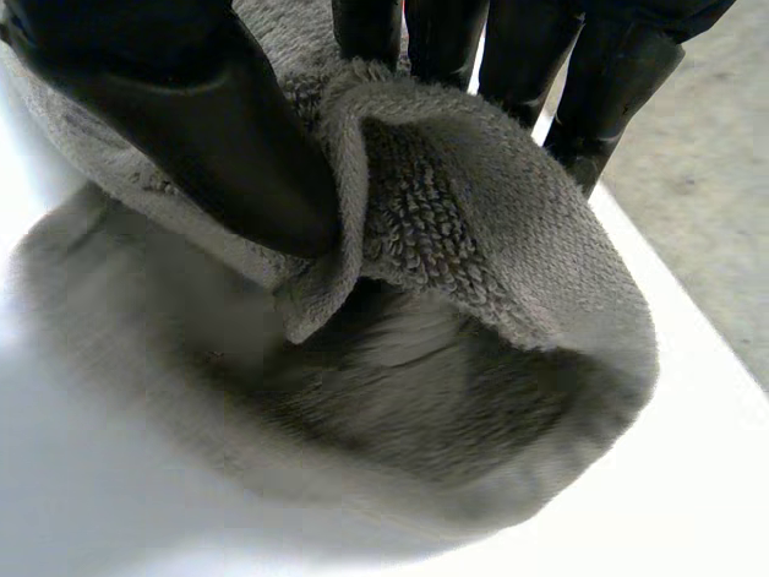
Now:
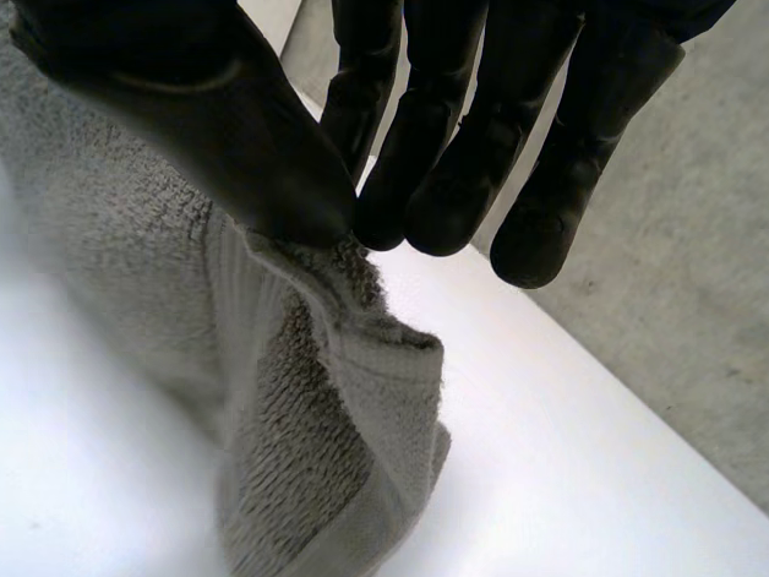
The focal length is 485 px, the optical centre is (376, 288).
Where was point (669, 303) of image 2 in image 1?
out of view
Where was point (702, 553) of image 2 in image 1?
out of view
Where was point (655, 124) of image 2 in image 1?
out of view
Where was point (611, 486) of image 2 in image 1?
[686, 402]
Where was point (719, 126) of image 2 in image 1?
out of view
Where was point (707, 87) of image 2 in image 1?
out of view
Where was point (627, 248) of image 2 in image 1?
[753, 142]
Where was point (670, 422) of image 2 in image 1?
[741, 356]
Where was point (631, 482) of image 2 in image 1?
[705, 403]
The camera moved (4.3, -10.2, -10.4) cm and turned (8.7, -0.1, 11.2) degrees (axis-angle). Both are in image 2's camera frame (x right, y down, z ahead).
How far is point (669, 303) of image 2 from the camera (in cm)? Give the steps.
Match in image 1: out of view, so can't triangulate
Depth by eye ≈ 63.2 cm
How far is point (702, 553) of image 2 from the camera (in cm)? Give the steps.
Match in image 1: out of view, so can't triangulate
Depth by eye ≈ 48.4 cm
